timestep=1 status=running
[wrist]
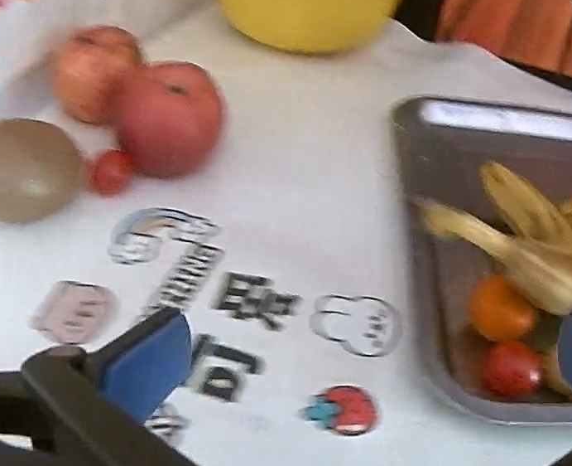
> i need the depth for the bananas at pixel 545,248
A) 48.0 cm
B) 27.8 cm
B
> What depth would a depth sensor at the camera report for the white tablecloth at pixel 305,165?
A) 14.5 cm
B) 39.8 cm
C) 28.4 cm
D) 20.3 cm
B
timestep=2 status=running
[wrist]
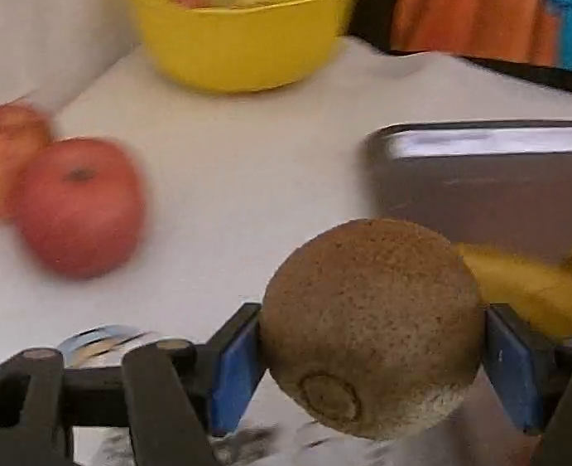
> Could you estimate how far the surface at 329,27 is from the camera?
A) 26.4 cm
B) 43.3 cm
B
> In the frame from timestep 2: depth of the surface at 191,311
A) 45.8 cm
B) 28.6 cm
B
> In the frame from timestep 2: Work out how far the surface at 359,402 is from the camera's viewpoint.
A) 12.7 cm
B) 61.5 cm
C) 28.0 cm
A
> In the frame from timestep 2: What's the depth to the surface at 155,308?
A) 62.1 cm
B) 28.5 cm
B
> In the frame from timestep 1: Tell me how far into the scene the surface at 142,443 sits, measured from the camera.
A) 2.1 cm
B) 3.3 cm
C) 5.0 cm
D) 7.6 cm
D
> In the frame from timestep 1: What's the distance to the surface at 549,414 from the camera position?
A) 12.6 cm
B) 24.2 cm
B
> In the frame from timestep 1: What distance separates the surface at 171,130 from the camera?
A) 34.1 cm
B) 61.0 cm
A
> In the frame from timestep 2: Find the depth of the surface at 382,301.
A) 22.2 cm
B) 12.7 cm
B
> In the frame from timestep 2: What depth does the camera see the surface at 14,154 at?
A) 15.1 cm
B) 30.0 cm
B
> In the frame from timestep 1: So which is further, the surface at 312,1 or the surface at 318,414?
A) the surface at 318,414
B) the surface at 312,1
B
